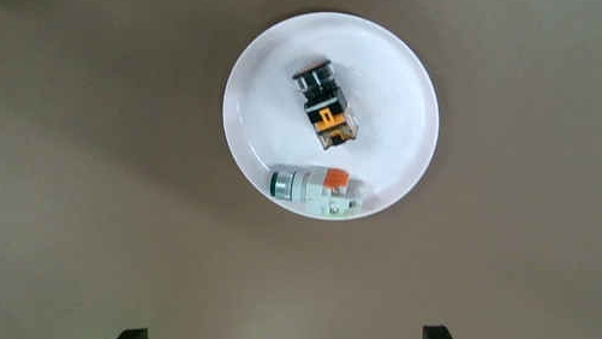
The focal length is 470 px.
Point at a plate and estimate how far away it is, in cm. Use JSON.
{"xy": [383, 81], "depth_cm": 38.5}
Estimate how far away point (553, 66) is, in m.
0.36
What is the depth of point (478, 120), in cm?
39.0
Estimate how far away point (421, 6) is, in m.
0.36
